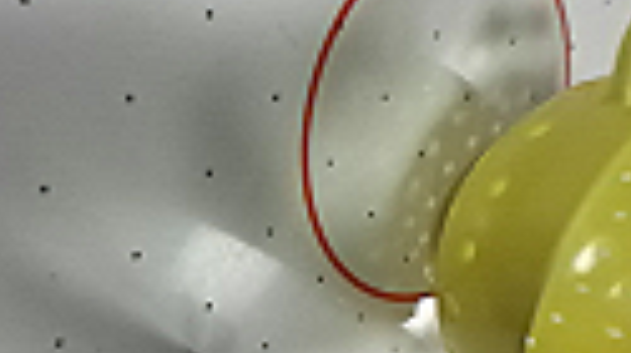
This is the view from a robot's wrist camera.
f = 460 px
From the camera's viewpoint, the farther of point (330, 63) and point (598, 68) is point (598, 68).
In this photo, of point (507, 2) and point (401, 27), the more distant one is point (507, 2).
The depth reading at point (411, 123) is 0.14 metres.
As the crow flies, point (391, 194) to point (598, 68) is 0.11 metres.
